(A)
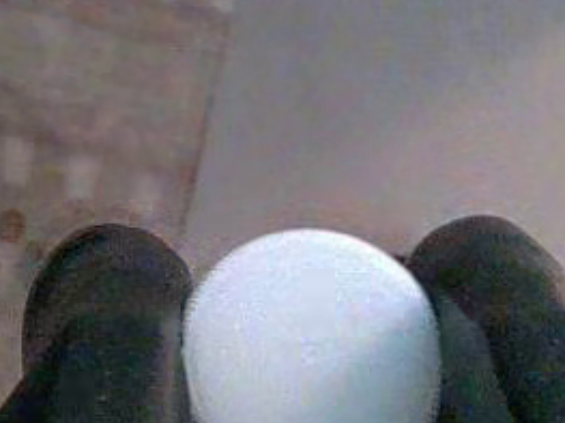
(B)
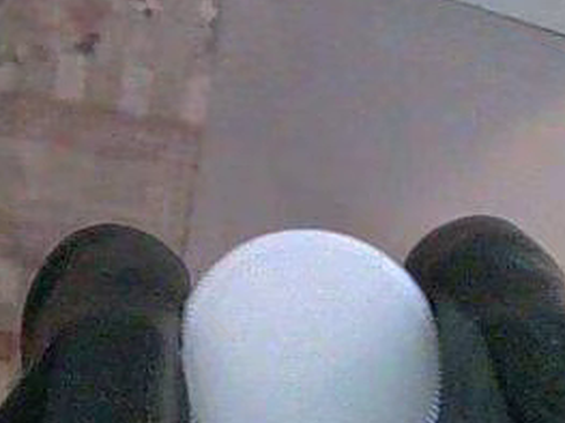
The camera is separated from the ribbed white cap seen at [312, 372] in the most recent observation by 85 mm.
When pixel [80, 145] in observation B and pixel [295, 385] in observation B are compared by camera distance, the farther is pixel [80, 145] in observation B.
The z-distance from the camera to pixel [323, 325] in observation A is 84 mm.
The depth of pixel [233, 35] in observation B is 676 mm.
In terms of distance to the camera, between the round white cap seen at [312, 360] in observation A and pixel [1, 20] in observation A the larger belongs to pixel [1, 20] in observation A.
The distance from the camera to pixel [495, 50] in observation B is 660 mm.
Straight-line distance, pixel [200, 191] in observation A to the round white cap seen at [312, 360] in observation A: 605 mm.
